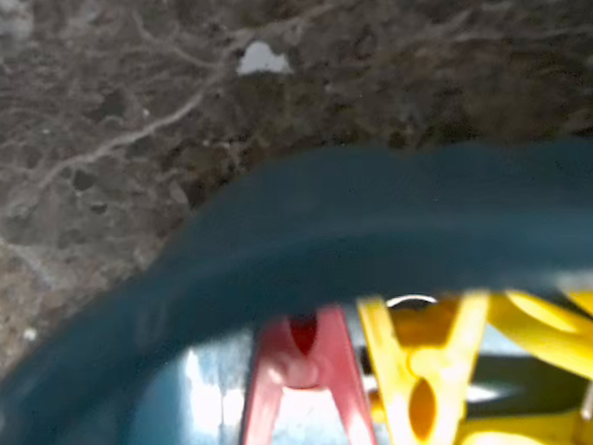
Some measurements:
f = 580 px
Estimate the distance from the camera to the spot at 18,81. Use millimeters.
101 millimeters

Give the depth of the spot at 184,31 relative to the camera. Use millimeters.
99 millimeters

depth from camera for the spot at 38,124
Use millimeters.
104 millimeters

